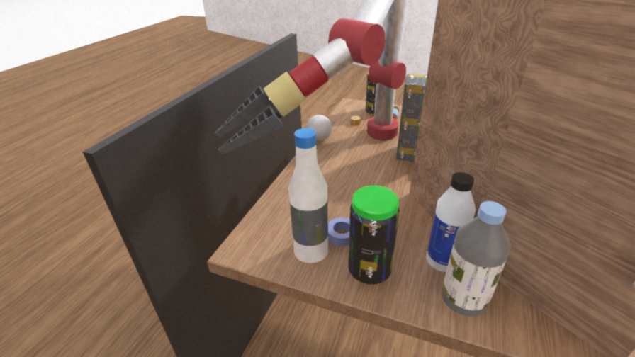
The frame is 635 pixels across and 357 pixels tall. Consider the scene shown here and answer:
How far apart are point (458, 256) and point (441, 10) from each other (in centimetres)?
36.4

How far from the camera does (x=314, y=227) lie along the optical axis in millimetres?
571

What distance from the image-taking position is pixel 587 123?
1.291 feet

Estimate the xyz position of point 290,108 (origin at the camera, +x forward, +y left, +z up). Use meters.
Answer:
(0.592, 0.044, 0.113)

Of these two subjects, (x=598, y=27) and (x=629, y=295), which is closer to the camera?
(x=598, y=27)

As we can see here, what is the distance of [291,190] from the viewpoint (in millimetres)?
547

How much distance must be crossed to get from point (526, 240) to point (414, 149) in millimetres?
381

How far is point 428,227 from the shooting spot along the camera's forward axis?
0.68 m

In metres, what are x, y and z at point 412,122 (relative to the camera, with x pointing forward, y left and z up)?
(0.812, -0.212, 0.124)

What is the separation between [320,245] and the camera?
600 millimetres

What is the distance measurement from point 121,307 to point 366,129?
1.15m

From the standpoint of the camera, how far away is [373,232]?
0.51m

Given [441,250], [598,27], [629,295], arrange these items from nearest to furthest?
[598,27] < [629,295] < [441,250]

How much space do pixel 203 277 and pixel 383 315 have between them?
0.54m

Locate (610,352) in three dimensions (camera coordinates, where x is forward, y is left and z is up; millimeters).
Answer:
(463, -372, -221)

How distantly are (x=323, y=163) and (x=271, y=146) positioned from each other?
12.21 inches

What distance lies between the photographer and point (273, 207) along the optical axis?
2.424 feet

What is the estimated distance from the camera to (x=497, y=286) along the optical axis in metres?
0.57

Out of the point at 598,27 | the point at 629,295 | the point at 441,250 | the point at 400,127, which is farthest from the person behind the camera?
the point at 400,127

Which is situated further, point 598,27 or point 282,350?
point 282,350

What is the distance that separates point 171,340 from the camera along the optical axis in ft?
2.81

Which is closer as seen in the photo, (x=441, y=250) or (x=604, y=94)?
(x=604, y=94)

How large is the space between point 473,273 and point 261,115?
15.02 inches
